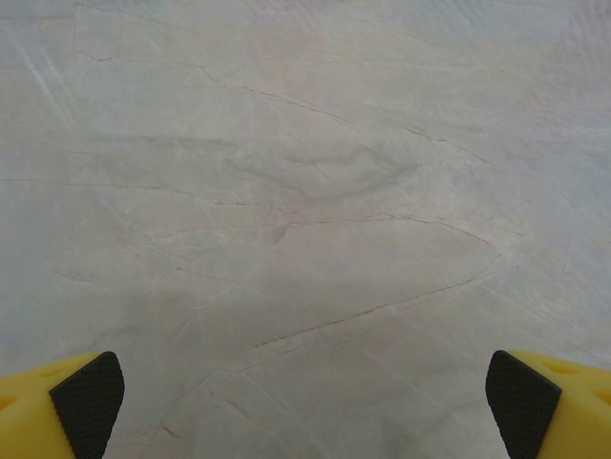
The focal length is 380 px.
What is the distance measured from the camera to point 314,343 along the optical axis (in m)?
0.146

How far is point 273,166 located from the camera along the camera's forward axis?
19.6 cm

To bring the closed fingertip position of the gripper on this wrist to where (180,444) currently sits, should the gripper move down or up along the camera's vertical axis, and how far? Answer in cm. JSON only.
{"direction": "down", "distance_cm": 3.7}

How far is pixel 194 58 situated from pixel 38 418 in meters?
0.235

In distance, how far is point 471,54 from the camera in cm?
26.5

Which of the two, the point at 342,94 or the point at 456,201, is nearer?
the point at 456,201

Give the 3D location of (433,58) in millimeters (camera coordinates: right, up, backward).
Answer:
(93, 120, -260)

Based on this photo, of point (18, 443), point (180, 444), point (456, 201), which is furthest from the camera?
point (456, 201)

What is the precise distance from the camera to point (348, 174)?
0.642 ft

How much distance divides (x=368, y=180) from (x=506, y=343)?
0.318 ft

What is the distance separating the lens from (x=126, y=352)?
141mm

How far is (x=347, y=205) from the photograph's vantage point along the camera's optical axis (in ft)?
0.605

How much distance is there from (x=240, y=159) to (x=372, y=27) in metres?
0.165

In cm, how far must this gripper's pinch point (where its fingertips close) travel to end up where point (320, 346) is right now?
5.4

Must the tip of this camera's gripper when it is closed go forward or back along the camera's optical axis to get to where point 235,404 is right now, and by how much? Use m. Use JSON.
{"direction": "forward", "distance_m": 0.040}

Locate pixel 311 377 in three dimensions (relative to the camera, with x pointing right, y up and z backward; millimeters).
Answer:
(4, -54, -139)

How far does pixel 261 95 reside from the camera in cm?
23.0

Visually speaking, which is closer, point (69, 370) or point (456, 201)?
point (69, 370)

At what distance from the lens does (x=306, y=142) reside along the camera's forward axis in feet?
0.682

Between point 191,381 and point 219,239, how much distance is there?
0.201 ft

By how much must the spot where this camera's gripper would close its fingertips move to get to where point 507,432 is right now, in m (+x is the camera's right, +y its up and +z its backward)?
(0.048, -0.012, 0.006)

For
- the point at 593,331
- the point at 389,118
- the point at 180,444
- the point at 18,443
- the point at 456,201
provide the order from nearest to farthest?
the point at 18,443, the point at 180,444, the point at 593,331, the point at 456,201, the point at 389,118

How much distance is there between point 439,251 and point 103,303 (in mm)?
147

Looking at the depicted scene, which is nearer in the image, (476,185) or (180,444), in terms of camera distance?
(180,444)

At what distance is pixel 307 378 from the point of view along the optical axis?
0.455 ft

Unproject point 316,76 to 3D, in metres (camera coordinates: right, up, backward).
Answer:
(0.011, 0.100, -0.242)

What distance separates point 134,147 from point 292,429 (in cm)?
15.9
